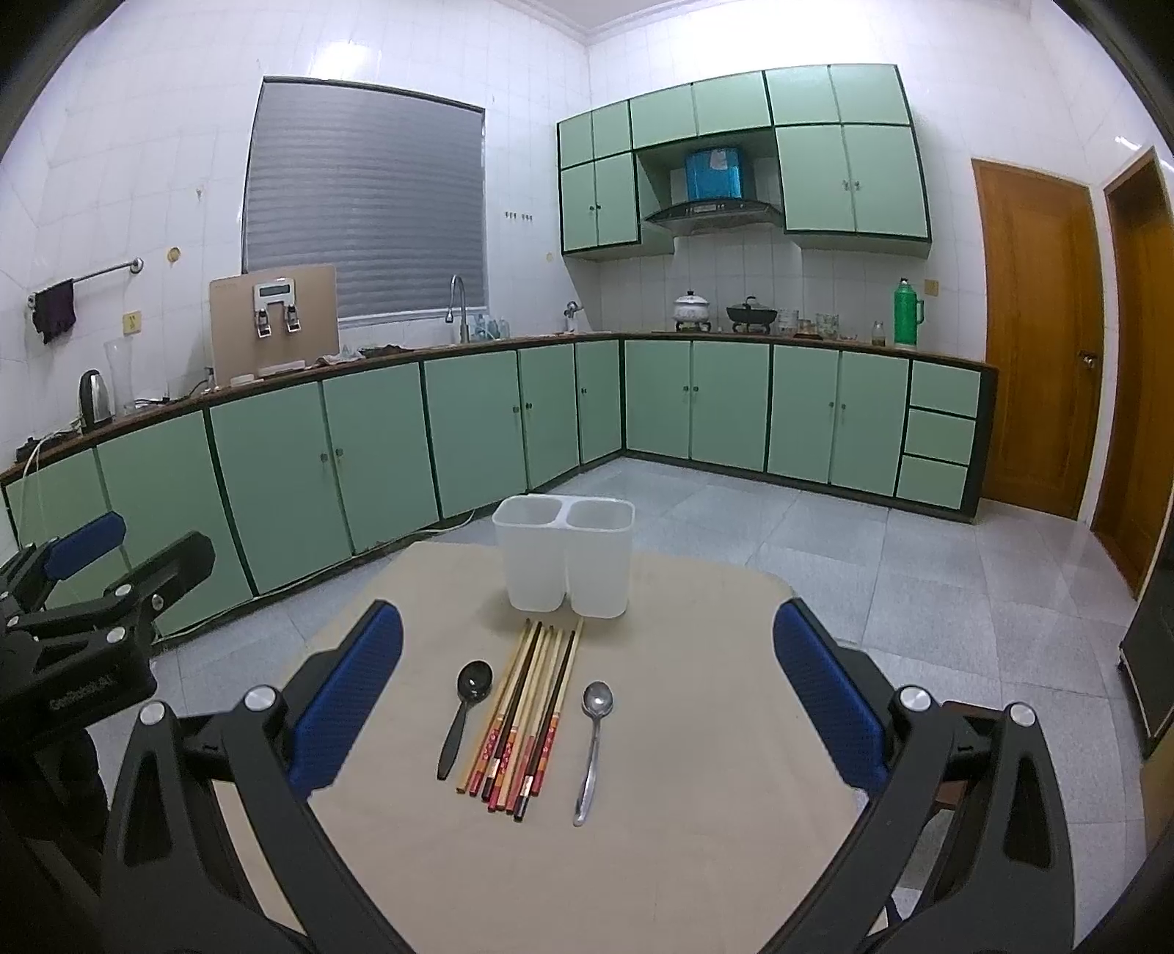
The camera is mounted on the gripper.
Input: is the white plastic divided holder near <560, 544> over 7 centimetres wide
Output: Yes.
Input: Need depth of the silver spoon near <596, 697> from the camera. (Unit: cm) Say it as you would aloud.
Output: Thirty-eight centimetres.
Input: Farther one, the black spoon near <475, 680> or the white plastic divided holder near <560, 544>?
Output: The white plastic divided holder.
